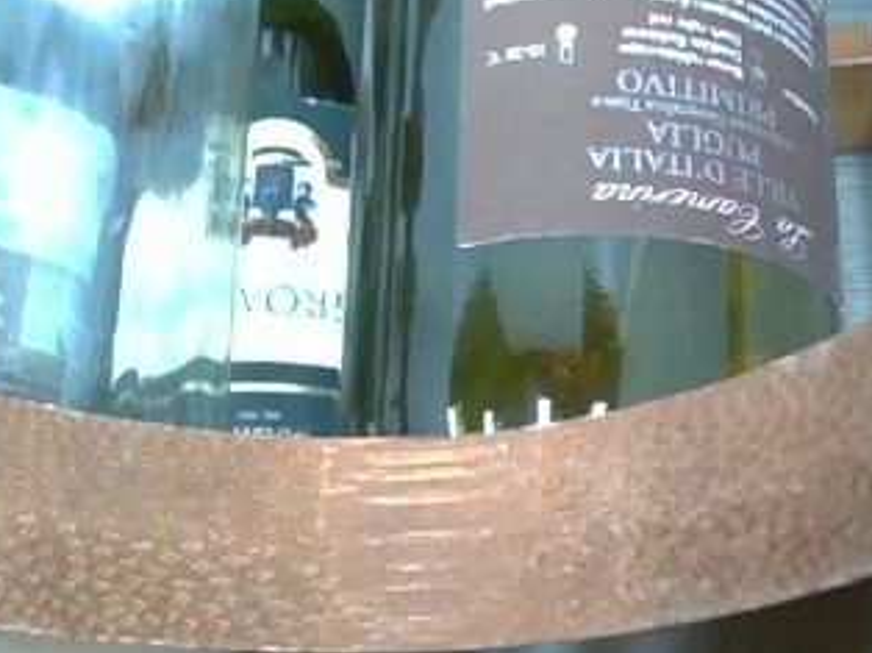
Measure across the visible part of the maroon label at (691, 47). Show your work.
True size ≈ 5.1 cm
Opposite edges: (465, 47), (826, 47)
Size in pixels = 826 − 465 = 361 px
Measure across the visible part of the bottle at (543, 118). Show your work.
True size ≈ 6.2 cm
Opposite edges: (365, 118), (826, 118)
Size in pixels = 826 − 365 = 461 px
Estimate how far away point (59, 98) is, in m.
0.194
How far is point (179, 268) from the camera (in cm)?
20.7
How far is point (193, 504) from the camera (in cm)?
7.9
